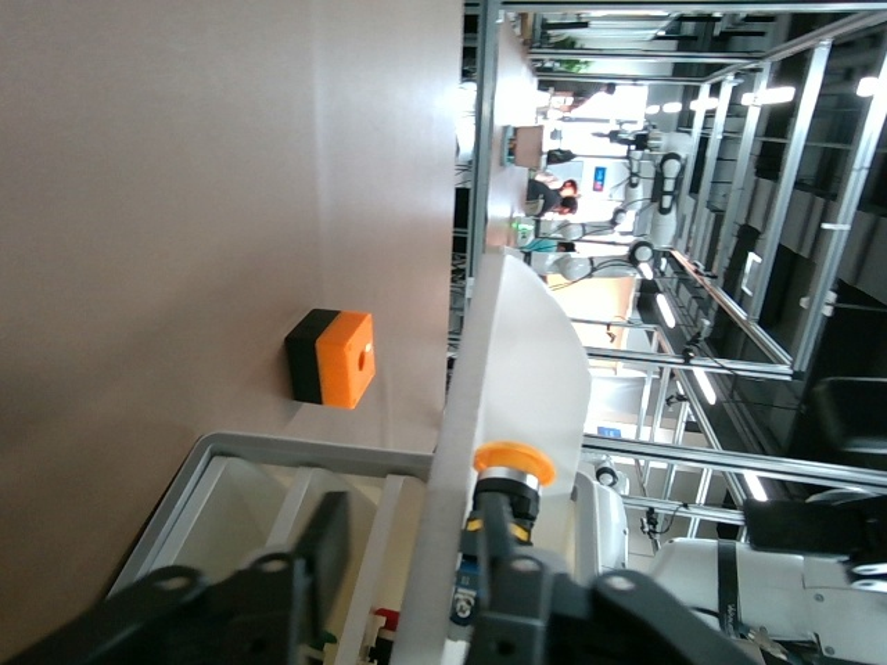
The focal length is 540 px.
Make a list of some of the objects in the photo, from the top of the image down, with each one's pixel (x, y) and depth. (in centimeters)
1. orange and black block: [330, 353], 51.6 cm
2. red plastic object: [391, 617], 35.9 cm

